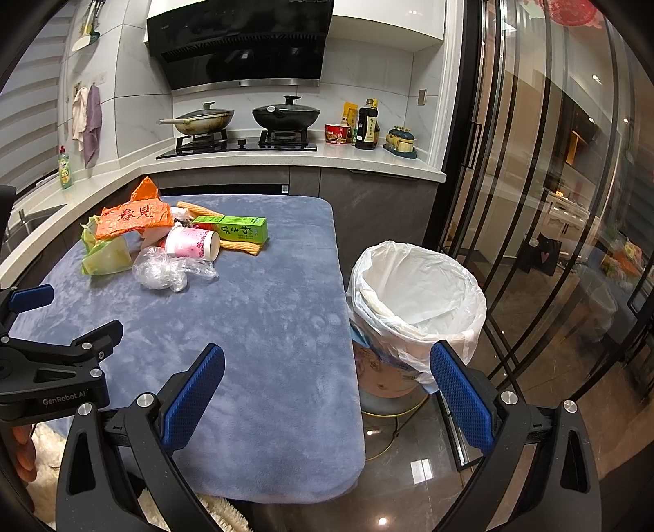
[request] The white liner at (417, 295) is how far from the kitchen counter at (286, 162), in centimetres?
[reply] 67.1 centimetres
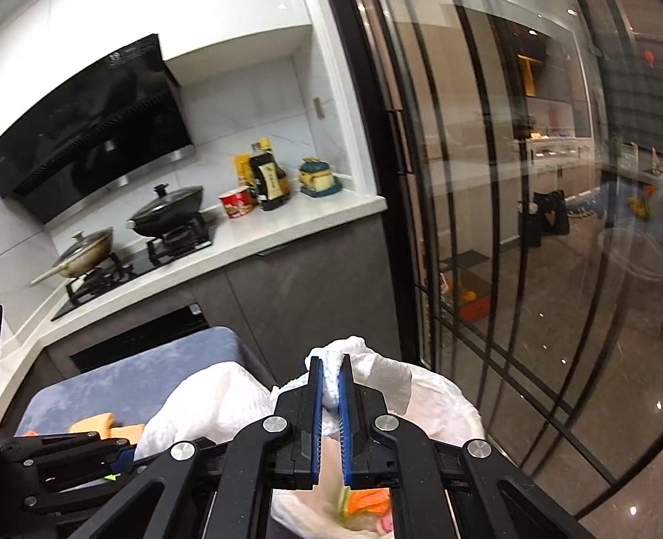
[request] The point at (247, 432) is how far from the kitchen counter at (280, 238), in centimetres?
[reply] 79.1 centimetres
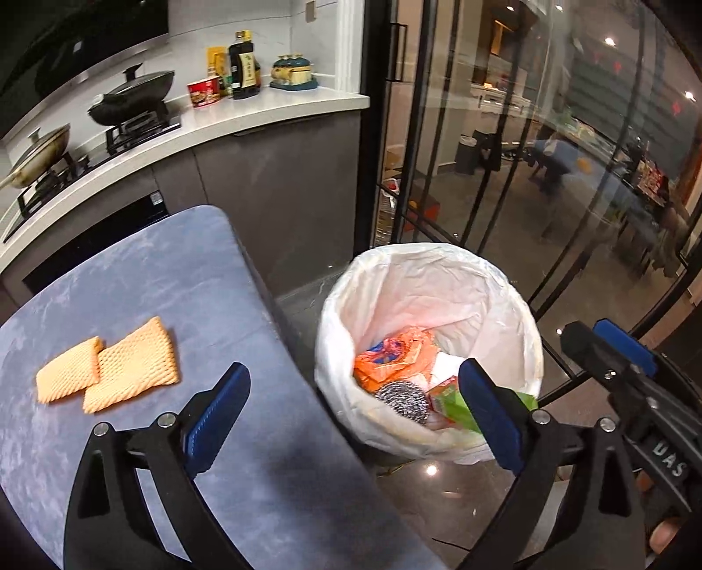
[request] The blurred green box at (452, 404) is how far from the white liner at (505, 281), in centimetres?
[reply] 17.2 centimetres
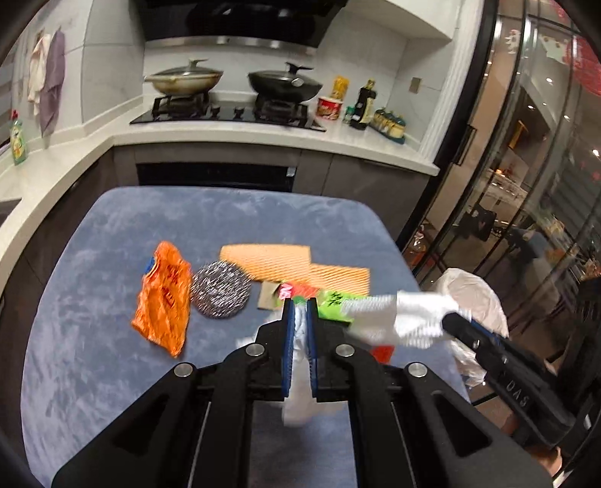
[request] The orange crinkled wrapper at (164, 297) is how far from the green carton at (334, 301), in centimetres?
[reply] 20.8 centimetres
